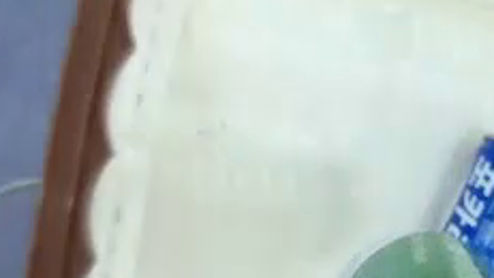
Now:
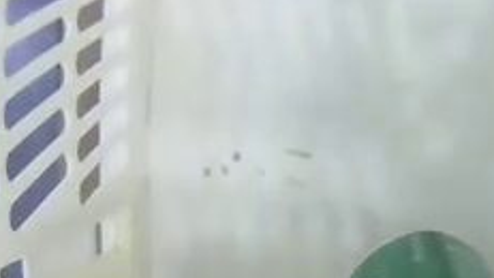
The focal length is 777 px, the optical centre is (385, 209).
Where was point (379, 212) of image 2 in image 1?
[307, 173]
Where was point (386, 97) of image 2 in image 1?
[320, 102]
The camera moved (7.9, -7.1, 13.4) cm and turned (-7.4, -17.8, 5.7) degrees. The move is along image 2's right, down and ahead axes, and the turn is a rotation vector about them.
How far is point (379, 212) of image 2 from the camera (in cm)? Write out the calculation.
Match in image 1: (307, 173)
Lens distortion: small
Corrected for the turn = (307, 173) rotated by (7.4, 17.8, -5.7) degrees = (543, 65)
Shift in x = 543 - 379 = 164 px
Pixels from centre = 543 - 385 = 158 px
Depth = (focal length * move right - pixels from centre * move ahead) / shift = (777 * 7.9 - 158 * 13.4) / 164 = (6138.3 - 2117.2) / 164 = 4021.1 / 164 = 24.5 cm
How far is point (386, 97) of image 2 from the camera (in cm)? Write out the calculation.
Match in image 1: (320, 102)
Lens distortion: small
Corrected for the turn = (320, 102) rotated by (7.4, 17.8, -5.7) degrees = (550, -12)
Shift in x = 550 - 386 = 164 px
Pixels from centre = 550 - 385 = 165 px
Depth = (focal length * move right - pixels from centre * move ahead) / shift = (777 * 7.9 - 165 * 13.4) / 164 = (6138.3 - 2211) / 164 = 3927.3 / 164 = 23.9 cm
